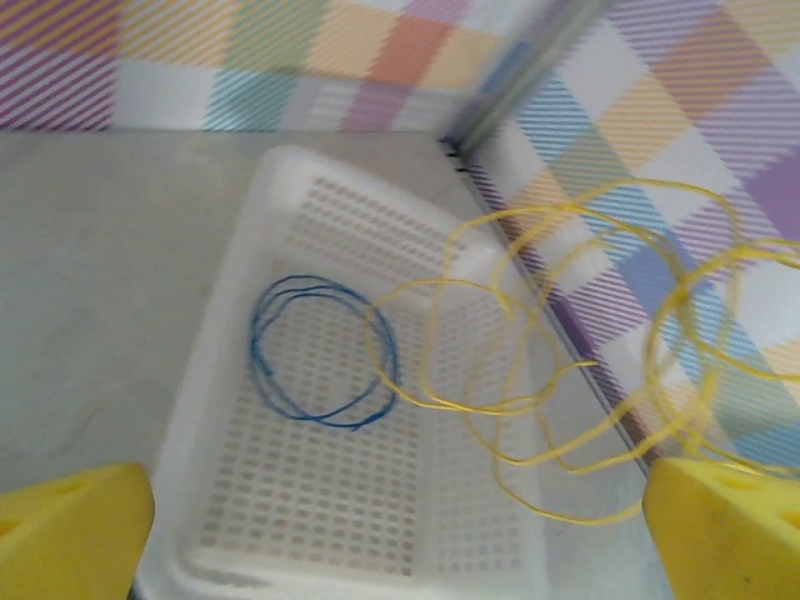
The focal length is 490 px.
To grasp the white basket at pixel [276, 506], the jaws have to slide left.
